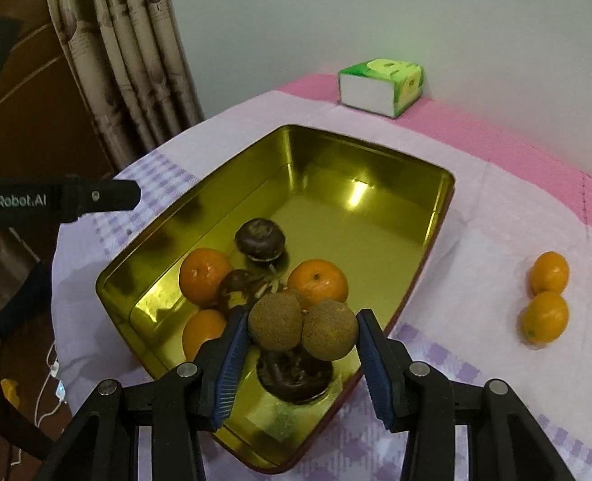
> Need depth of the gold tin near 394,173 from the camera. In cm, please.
23.0 cm, roughly.
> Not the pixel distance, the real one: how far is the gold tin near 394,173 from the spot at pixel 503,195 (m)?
~0.135 m
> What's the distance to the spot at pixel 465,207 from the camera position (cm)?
Looks like 23.0 cm.
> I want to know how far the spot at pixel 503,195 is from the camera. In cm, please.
Depth: 23.5 cm.
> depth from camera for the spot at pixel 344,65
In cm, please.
Roughly 48.4 cm.
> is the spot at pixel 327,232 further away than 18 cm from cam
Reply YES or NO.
YES
